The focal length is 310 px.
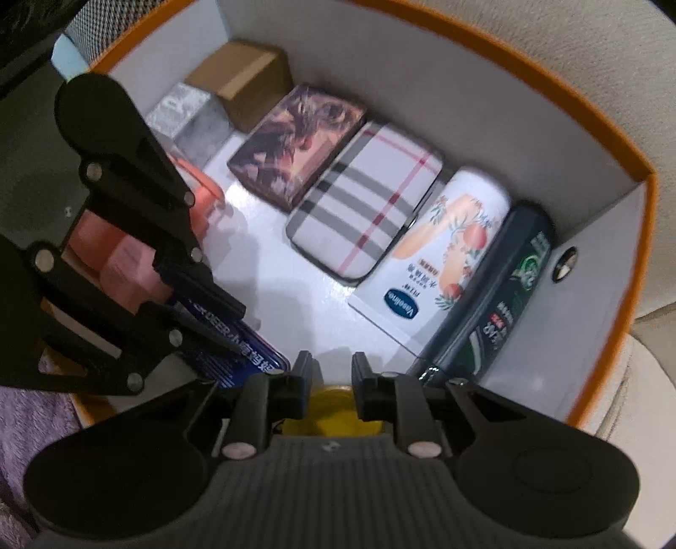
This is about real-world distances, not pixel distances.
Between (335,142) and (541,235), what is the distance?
5.73 inches

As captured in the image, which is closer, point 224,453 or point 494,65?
point 224,453

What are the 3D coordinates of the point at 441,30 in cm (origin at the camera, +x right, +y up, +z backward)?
(5.3, 12.6, -11.1)

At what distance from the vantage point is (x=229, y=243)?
20.6 cm

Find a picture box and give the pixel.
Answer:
(296, 144)

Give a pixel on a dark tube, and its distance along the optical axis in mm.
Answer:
(499,304), 153 mm

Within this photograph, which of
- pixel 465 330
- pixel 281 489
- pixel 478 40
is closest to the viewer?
pixel 281 489

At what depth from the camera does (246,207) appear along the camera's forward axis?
0.212 m

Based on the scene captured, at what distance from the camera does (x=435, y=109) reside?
163mm

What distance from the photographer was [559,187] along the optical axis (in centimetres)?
14.3

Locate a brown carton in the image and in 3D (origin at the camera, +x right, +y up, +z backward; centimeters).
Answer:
(249,85), at (-6.2, 14.6, -18.9)

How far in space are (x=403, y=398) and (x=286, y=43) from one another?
0.773ft

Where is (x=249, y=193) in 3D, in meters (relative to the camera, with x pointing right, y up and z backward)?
(-0.061, 0.066, -0.214)

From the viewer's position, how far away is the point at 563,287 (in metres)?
0.139

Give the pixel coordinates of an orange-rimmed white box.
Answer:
(613, 139)

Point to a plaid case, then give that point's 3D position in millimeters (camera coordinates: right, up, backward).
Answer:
(368,199), at (20, 53, -186)

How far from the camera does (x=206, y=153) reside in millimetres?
219

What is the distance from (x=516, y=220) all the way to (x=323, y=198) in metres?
0.122

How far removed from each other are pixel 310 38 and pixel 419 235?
0.154m

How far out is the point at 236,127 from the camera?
0.223 m

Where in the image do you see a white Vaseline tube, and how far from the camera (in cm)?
(444, 254), 17.6 cm

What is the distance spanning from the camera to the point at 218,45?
7.68 inches
